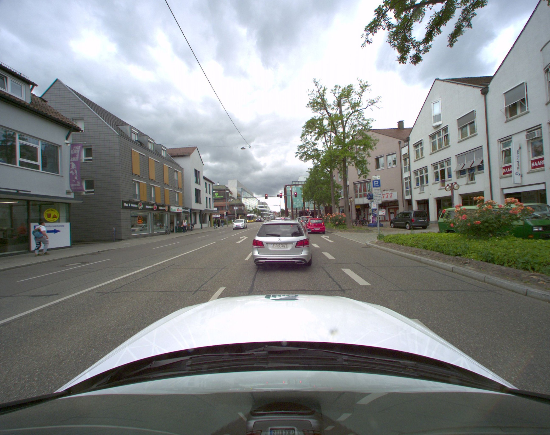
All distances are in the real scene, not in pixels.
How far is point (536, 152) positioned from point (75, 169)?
31022 mm

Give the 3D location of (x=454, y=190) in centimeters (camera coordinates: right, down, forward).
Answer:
(1777, -256, 2085)

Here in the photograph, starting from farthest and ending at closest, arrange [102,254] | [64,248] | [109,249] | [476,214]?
[64,248], [109,249], [102,254], [476,214]

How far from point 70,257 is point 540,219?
20.4m

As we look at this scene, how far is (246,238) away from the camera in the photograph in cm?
1509

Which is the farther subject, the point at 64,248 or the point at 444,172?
the point at 444,172

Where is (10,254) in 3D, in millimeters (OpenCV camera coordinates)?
(-13828, 1959, 10598)

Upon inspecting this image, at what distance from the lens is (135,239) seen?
18.6 m

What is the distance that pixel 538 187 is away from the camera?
14.2 meters

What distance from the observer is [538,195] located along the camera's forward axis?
638 inches

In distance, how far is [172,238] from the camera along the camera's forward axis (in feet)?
62.7

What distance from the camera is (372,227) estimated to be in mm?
23675

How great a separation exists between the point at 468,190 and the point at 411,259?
18.3 metres

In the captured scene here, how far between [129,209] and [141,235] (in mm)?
2875

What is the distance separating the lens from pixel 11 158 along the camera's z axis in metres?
13.4

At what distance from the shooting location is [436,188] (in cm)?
2331

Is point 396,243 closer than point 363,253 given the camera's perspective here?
No

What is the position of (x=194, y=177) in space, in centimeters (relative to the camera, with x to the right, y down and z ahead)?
(-1360, -607, 3300)

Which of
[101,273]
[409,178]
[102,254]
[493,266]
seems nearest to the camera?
[493,266]

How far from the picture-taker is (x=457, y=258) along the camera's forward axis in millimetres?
5957

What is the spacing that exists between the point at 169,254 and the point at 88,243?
13270mm

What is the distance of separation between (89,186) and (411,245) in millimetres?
28446

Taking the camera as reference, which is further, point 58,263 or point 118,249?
point 118,249
